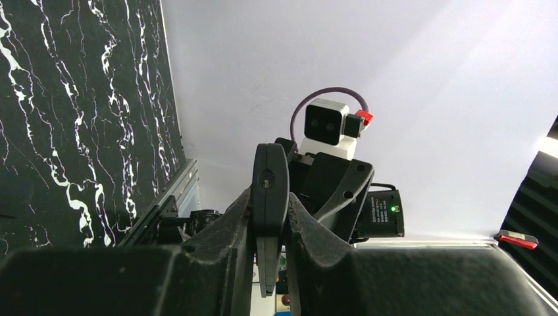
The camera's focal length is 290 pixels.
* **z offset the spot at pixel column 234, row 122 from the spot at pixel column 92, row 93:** 388 millimetres
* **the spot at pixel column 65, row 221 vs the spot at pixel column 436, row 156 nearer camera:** The spot at pixel column 65, row 221
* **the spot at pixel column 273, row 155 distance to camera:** 110 millimetres
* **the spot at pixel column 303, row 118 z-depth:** 767 millimetres
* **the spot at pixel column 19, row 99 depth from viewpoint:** 273 millimetres
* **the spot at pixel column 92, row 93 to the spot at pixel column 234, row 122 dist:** 412 millimetres
